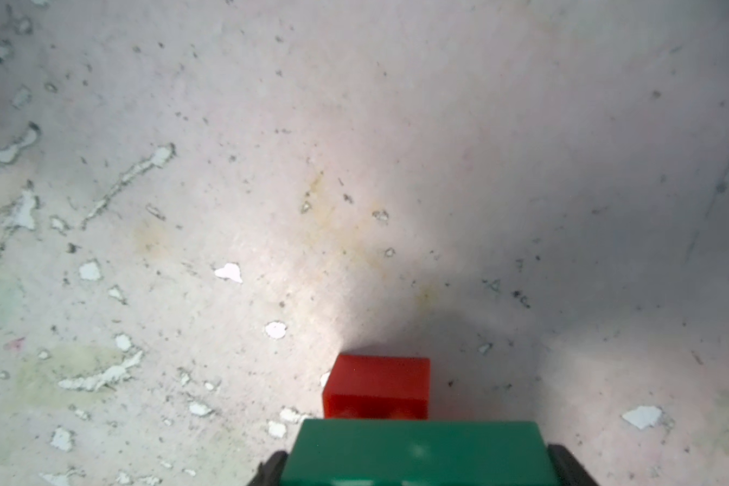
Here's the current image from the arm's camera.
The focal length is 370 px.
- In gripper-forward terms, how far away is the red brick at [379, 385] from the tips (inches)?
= 0.8
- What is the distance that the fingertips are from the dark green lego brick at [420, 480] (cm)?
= 2.0
